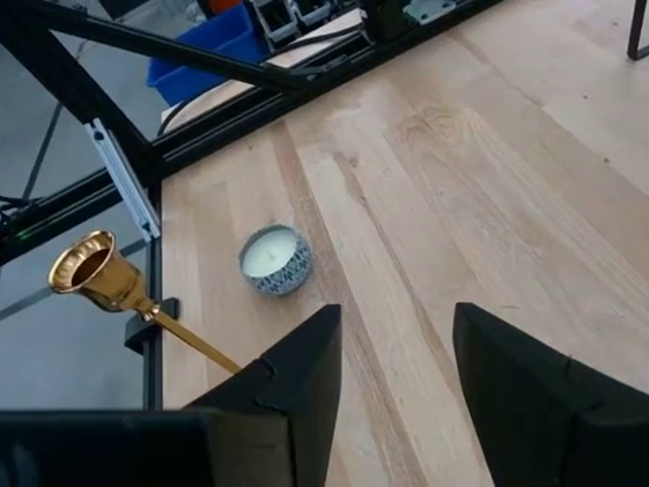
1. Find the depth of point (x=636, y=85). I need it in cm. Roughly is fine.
37 cm
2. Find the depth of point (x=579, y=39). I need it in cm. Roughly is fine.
44 cm
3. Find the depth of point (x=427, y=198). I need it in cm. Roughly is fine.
39 cm
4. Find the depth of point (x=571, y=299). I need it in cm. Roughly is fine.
29 cm
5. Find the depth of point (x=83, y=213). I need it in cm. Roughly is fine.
60 cm
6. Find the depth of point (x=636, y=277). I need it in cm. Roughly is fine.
28 cm
